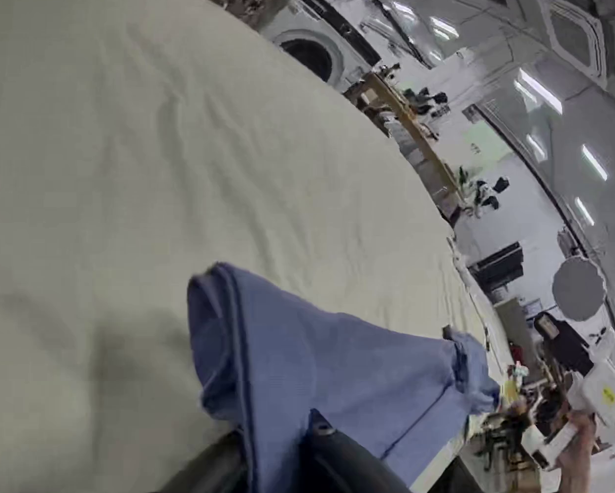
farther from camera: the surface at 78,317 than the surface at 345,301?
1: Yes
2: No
2
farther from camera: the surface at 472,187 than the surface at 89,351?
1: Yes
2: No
1
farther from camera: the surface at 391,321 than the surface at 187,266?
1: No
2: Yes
2
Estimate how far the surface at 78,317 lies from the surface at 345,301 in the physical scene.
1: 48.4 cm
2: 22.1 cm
2
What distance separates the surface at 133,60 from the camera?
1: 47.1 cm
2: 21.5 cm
2
